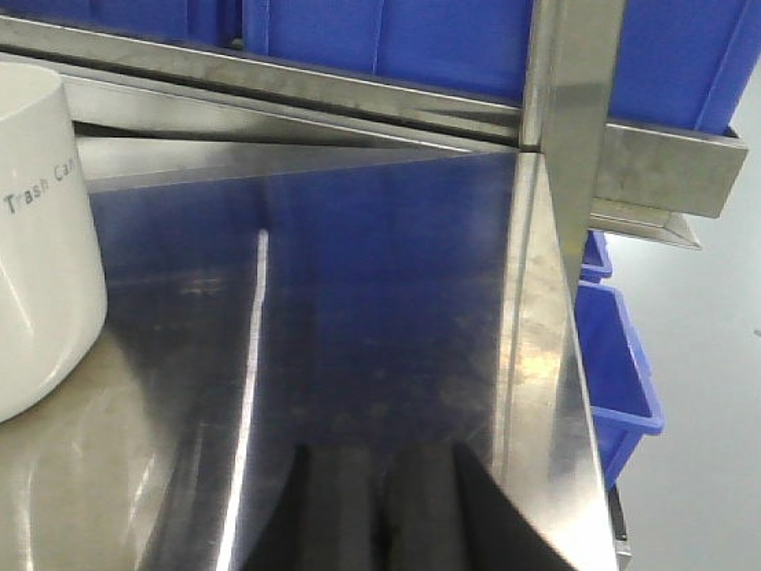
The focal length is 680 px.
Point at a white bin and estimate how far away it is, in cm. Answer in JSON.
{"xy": [3, 263], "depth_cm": 25.2}
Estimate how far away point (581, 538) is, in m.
0.238
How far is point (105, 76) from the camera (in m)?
0.610
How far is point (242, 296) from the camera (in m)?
0.371
